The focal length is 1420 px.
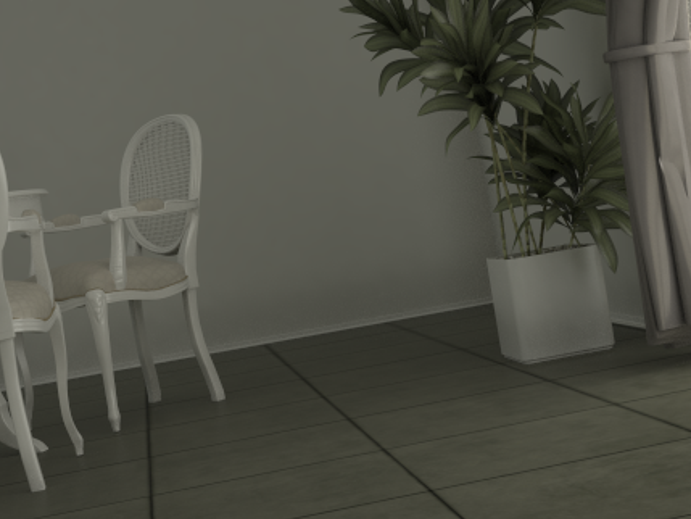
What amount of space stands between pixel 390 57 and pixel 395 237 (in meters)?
0.92

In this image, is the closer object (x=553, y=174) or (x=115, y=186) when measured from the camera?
(x=553, y=174)

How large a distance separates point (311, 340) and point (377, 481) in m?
3.66

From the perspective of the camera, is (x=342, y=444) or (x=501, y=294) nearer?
(x=342, y=444)

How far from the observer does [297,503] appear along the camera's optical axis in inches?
123

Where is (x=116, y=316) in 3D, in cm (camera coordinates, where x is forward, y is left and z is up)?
(704, 112, -28)

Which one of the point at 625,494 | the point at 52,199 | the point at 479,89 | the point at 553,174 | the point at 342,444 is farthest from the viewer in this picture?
the point at 52,199

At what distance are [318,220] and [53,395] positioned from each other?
5.33 ft

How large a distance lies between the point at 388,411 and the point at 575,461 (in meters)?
1.21

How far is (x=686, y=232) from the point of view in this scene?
4096mm

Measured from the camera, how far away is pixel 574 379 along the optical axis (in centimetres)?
422

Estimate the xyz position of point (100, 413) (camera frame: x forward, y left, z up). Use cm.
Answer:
(538, 91, -57)

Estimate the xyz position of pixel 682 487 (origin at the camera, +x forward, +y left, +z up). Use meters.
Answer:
(2.66, -0.63, -0.43)

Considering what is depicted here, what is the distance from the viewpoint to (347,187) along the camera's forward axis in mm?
7194

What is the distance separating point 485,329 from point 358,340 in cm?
70

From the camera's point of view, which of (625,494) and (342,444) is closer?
(625,494)

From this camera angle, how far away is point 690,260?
13.4 ft

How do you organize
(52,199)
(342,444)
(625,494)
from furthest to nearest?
(52,199)
(342,444)
(625,494)

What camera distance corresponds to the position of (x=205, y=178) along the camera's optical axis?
279 inches

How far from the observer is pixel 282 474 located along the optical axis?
3.50 m

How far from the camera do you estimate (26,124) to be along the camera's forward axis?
274 inches

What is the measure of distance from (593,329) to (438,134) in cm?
267

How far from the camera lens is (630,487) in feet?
8.97
